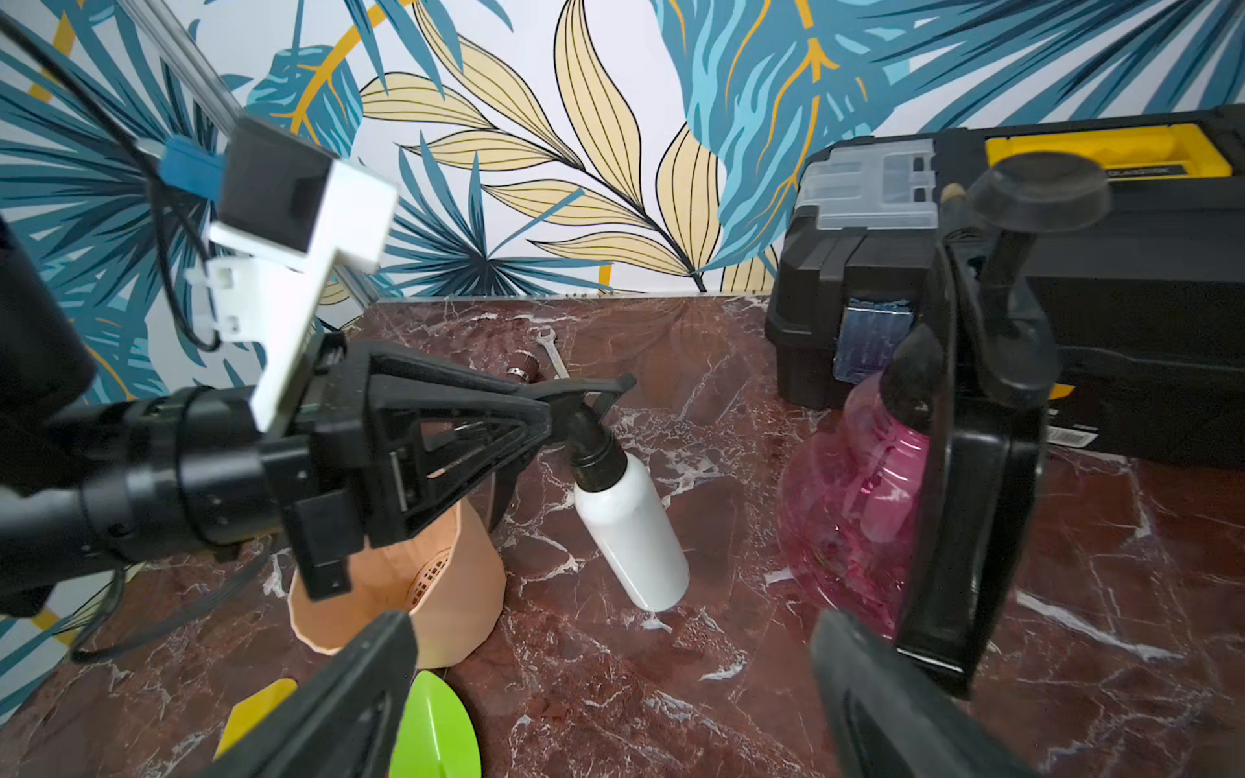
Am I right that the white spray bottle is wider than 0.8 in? Yes.
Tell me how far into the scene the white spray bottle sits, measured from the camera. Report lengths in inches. 10.0 in.
